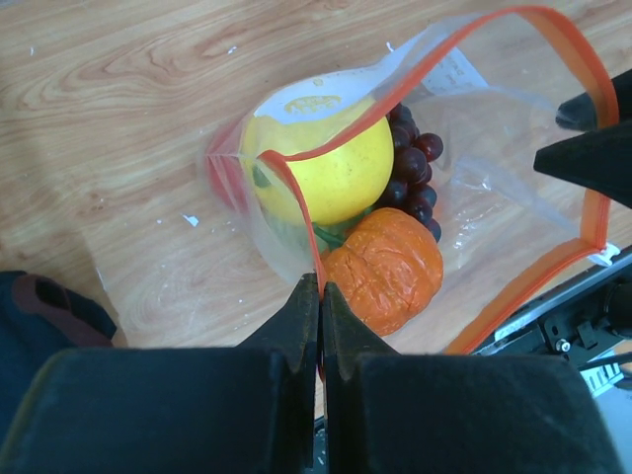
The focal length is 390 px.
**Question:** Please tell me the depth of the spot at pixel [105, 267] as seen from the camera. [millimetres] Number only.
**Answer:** 339

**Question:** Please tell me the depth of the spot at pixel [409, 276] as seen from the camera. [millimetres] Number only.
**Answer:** 185

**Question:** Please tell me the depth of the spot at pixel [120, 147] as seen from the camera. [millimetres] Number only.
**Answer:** 337

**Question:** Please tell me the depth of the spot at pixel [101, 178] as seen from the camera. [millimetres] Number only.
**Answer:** 335

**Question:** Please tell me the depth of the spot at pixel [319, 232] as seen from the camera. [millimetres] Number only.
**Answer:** 205

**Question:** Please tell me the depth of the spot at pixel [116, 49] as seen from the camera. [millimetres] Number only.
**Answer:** 332

